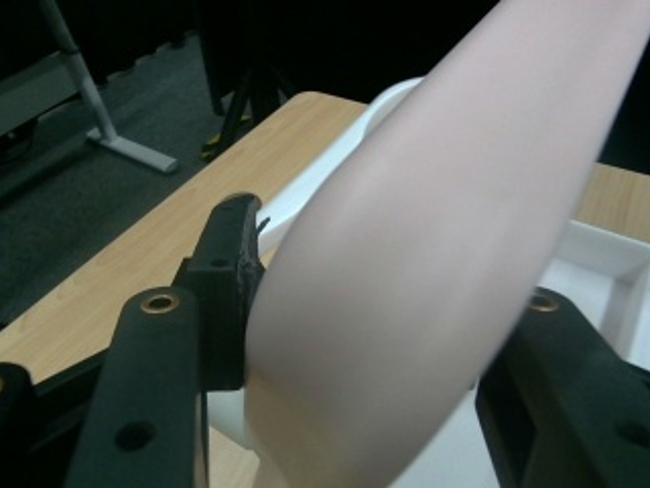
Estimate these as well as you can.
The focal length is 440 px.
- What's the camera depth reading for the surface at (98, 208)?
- 148.6 cm.
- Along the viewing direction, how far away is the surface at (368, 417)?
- 6.4 cm.
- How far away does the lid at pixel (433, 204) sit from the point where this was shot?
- 6.4 cm.
